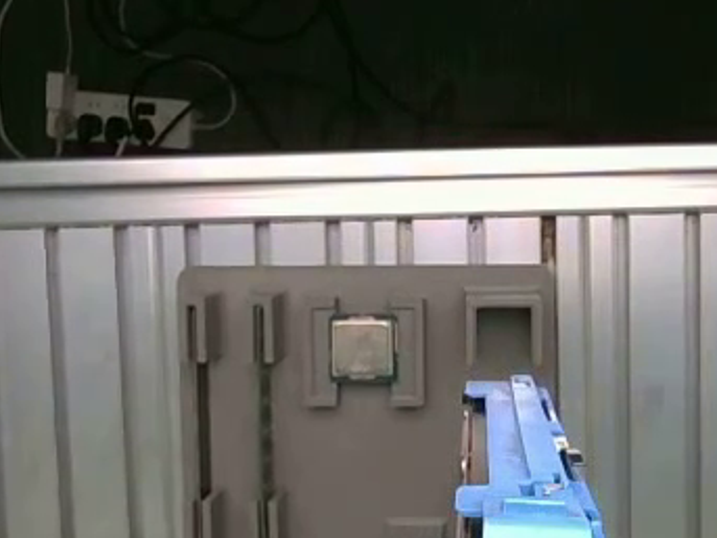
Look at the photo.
Determine whether the surface at (x=243, y=317) is positioned farther from the camera than the surface at (x=684, y=124).
A. No
B. Yes
A
How far is it from the surface at (x=17, y=415) over to the surface at (x=364, y=264)?
A. 21.9 cm
B. 36.9 cm
C. 13.0 cm
D. 7.7 cm
A
What distance separates the surface at (x=644, y=252) from the surface at (x=504, y=80)?
A. 45.2 cm
B. 170.2 cm
C. 87.7 cm
C
i need the depth for the surface at (x=364, y=264)
A. 46.6 cm
B. 29.5 cm
A
i need the depth for the surface at (x=644, y=252)
A. 14.3 cm
B. 25.2 cm
C. 77.8 cm
D. 44.3 cm
D
camera to the surface at (x=504, y=80) distance pls
A. 126.9 cm
B. 222.5 cm
C. 72.4 cm
D. 390.2 cm
A
